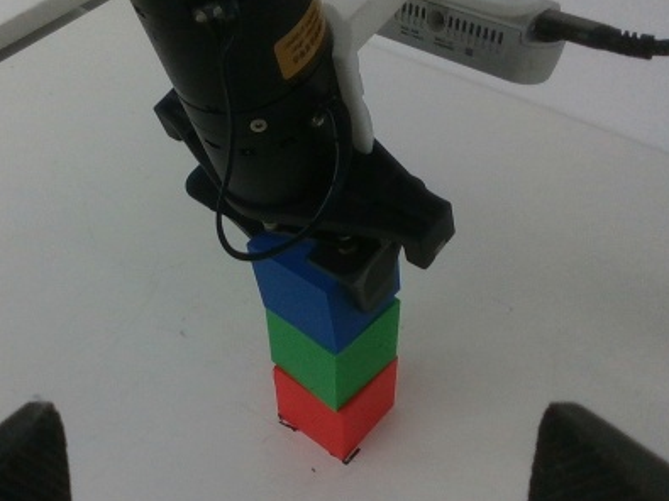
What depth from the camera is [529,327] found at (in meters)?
0.51

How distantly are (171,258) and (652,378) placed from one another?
0.33 meters

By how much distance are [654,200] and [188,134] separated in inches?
16.01

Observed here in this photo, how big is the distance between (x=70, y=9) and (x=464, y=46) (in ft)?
2.17

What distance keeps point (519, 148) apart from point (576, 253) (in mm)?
114

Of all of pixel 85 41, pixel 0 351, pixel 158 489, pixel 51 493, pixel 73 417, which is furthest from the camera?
pixel 85 41

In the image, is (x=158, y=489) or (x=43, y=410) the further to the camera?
(x=158, y=489)

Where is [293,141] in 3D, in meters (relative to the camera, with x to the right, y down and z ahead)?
(-0.014, -0.037, 0.258)

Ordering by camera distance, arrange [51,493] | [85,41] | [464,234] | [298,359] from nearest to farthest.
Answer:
[51,493] → [298,359] → [464,234] → [85,41]

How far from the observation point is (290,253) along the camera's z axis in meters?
0.35

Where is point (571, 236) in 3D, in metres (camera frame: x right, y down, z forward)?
(0.168, -0.010, 0.567)

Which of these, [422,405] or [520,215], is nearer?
[422,405]

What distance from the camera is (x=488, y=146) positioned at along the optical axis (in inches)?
24.96

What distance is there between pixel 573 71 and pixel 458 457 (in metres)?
0.33

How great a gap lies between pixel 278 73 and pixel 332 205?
2.33 inches

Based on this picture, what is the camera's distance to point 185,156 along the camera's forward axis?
62.6 centimetres

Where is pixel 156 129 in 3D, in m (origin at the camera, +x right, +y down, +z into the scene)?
(-0.153, -0.104, 0.649)

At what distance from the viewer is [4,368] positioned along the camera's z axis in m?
0.49

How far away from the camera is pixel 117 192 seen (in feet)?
1.96

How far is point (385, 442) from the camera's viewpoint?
1.493 feet

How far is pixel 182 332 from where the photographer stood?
0.51 meters

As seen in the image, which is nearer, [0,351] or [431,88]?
[0,351]

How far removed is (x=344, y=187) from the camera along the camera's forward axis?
286 millimetres
